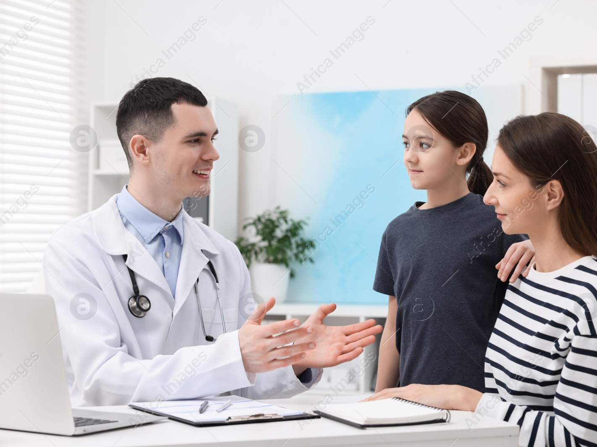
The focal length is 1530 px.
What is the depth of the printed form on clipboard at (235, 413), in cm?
244.3
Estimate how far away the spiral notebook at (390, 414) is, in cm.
241.1
